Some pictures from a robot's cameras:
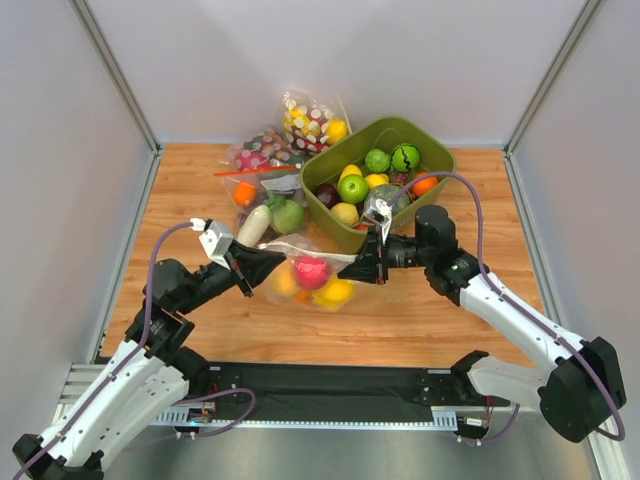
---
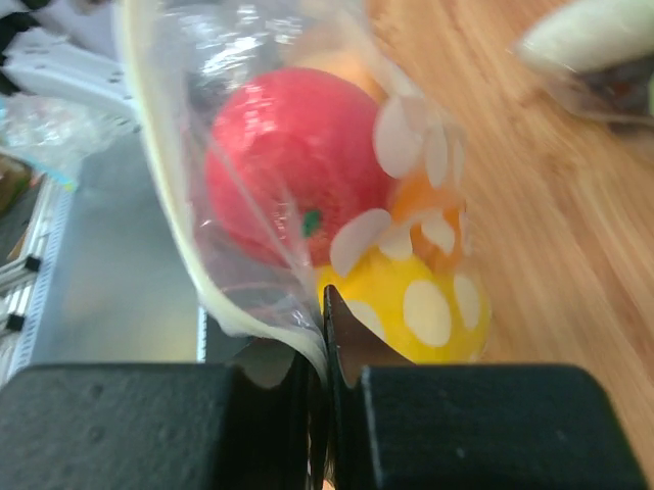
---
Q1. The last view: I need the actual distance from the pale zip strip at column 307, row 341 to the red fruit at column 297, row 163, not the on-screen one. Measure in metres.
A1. 0.067 metres.

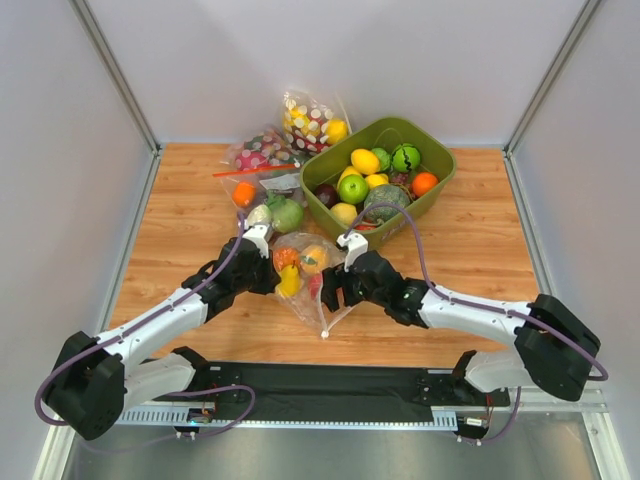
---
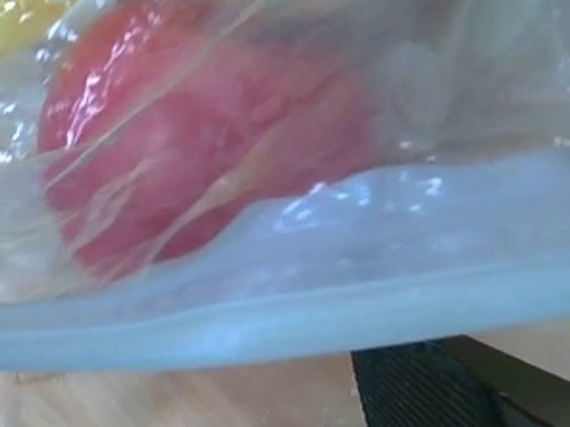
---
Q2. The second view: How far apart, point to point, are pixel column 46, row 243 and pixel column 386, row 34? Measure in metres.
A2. 0.692 metres.

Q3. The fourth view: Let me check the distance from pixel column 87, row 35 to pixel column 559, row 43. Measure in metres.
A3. 0.118 metres.

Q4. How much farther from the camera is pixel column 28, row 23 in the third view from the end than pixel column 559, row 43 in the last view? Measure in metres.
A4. 0.248 metres.

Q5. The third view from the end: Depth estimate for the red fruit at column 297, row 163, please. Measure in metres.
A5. 0.138 metres.

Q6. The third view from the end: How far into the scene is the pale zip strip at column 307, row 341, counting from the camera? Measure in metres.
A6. 0.096 metres.

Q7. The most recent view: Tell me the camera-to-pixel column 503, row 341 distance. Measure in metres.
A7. 0.210 metres.

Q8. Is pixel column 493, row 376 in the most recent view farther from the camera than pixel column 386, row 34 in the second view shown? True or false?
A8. False.

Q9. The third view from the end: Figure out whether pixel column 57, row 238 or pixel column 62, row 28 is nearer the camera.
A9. Pixel column 62, row 28.

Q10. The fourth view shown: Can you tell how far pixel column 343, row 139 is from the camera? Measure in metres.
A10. 0.183 metres.

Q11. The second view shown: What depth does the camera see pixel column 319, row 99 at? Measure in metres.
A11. 0.146 metres.

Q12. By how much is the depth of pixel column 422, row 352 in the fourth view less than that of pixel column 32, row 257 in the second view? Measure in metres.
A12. 0.579 metres.

